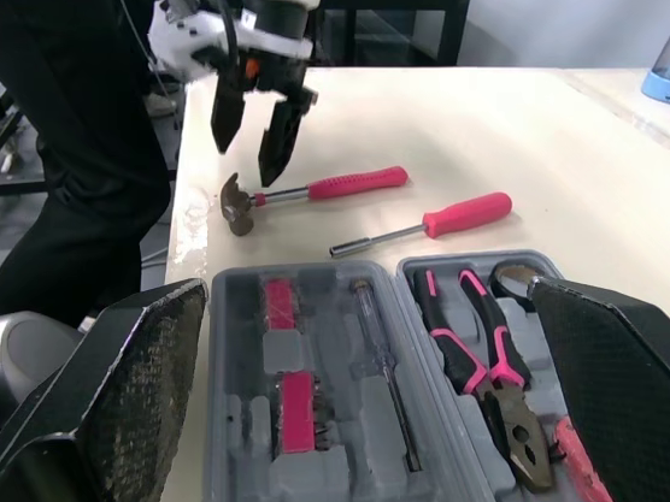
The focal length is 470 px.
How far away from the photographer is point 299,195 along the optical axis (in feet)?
1.428

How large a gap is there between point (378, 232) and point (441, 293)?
0.097m

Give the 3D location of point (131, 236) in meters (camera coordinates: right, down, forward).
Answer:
(-0.387, -0.029, 0.888)

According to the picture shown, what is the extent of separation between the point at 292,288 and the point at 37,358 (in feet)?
0.726

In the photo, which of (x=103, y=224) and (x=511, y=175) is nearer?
(x=511, y=175)

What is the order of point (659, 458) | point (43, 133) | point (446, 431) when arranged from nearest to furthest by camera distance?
1. point (659, 458)
2. point (446, 431)
3. point (43, 133)

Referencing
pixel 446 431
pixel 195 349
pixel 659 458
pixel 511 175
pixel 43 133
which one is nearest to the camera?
pixel 659 458

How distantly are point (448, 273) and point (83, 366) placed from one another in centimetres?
30.3

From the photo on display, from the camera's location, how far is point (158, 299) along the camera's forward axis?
0.077 metres

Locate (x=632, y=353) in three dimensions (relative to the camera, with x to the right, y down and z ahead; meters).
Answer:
(0.043, 0.015, 0.069)

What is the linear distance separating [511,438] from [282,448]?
4.59 inches

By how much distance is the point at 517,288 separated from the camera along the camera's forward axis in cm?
33.3

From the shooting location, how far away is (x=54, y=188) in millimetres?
853

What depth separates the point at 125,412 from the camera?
0.062 m

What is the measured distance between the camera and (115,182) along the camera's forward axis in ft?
2.768

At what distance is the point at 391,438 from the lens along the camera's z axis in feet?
0.787

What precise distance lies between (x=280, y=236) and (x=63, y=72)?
55.8 cm

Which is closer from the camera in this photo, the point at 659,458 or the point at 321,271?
the point at 659,458

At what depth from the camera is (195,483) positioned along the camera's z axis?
9.13 inches

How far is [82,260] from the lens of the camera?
84.6cm

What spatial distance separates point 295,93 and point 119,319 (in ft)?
1.073

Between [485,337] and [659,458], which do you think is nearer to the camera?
[659,458]

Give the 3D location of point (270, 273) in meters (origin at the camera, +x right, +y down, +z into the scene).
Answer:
(-0.046, 0.015, 0.330)
